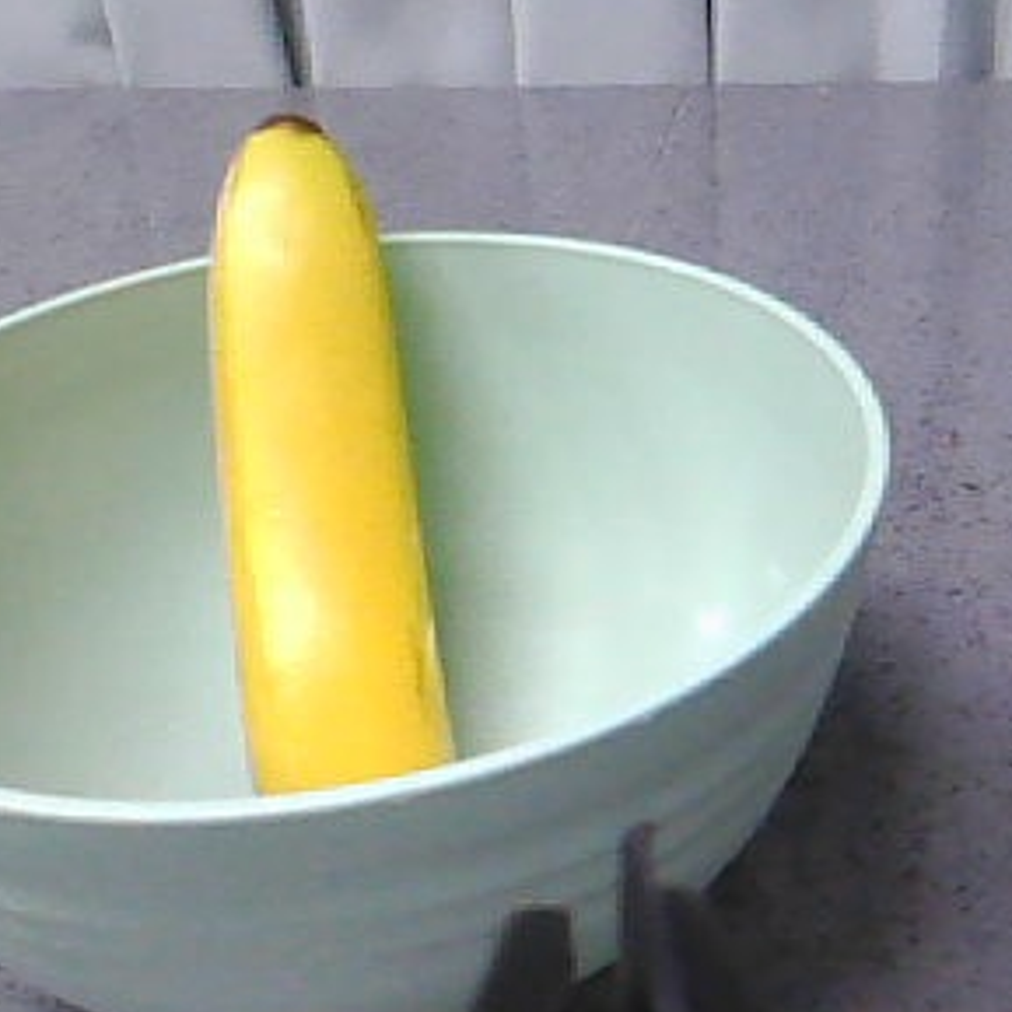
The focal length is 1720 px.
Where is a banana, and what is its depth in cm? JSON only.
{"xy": [323, 481], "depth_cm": 33.9}
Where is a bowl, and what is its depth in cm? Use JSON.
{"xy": [625, 782], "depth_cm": 24.1}
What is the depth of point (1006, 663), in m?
0.400
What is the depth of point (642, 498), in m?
0.382
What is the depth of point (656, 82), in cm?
79.3
